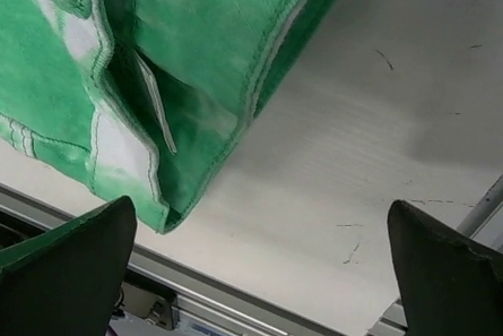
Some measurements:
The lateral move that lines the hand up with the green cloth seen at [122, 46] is 1.5 inches left.
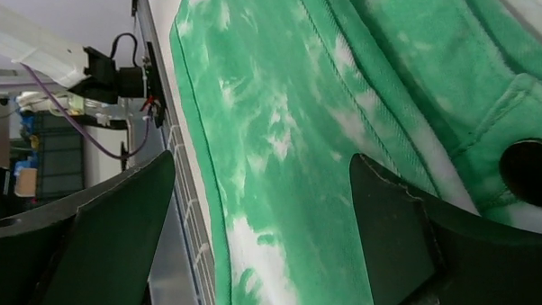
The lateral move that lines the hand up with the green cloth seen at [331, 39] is 1.2 inches right.
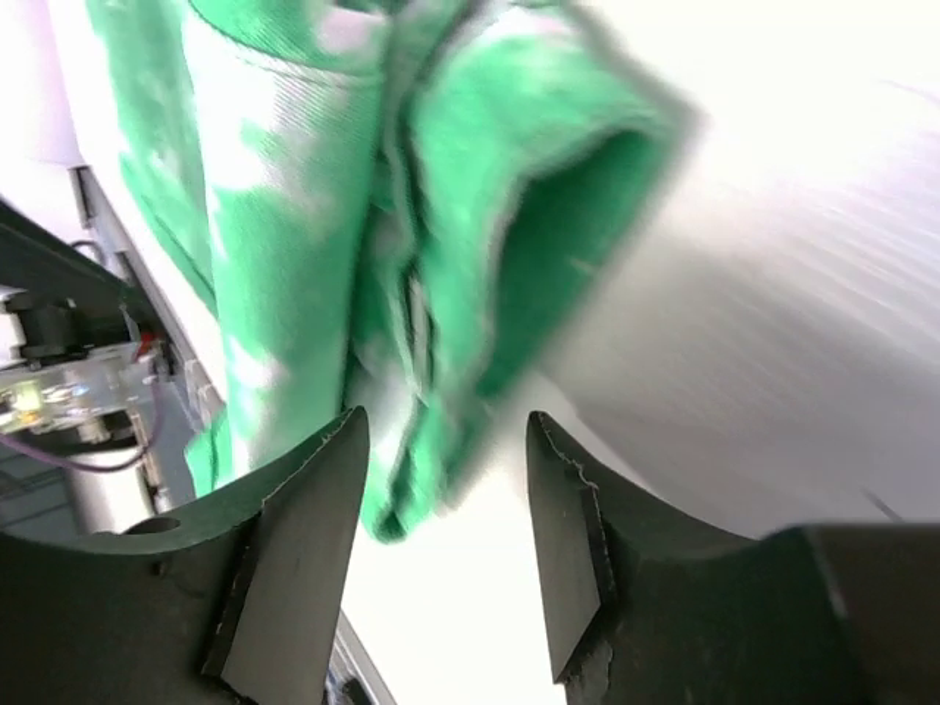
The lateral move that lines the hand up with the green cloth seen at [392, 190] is 0.5 inches left.
